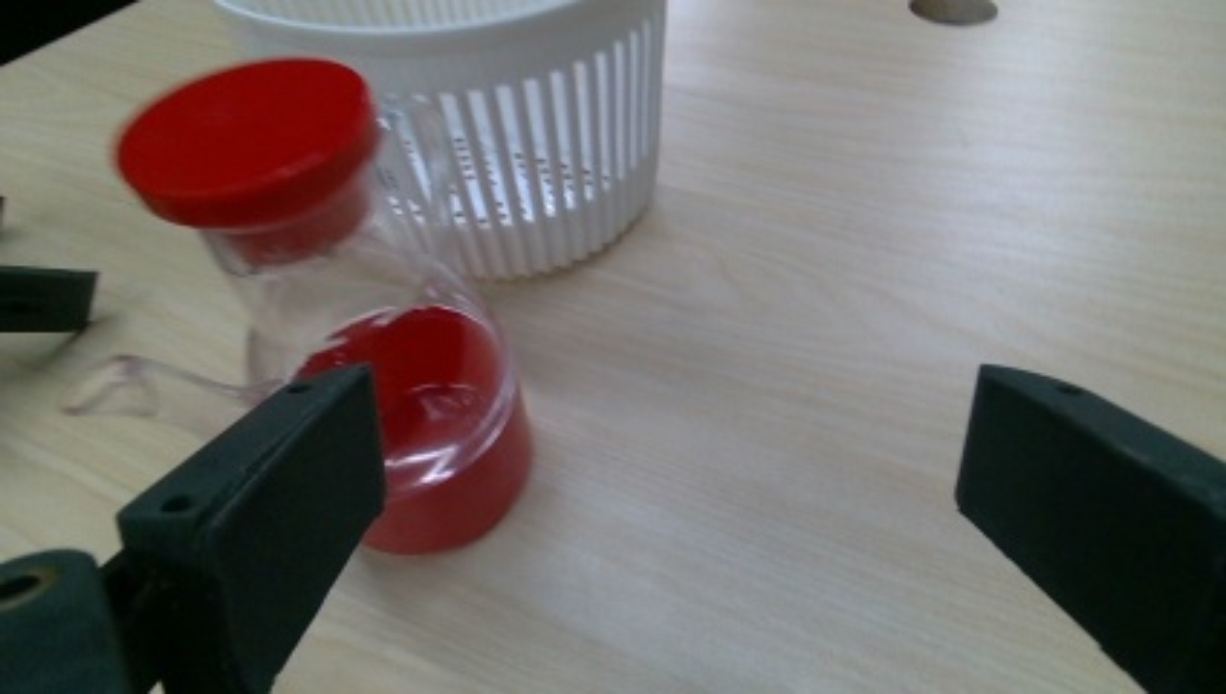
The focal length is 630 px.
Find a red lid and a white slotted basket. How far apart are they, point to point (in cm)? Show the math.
Red lid: at (241, 151), depth ≈ 10.2 cm
White slotted basket: at (539, 70), depth ≈ 17.7 cm
Difference across the image ≈ 6.1 cm
Depth difference = 17.7 - 10.2 = 7.5 cm
Total distance = √(difference across the image² + depth difference²) = √(6.1² + 7.5²) = 9.7 cm
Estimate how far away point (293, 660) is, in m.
0.160
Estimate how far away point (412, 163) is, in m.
0.199
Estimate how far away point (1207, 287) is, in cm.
22.3
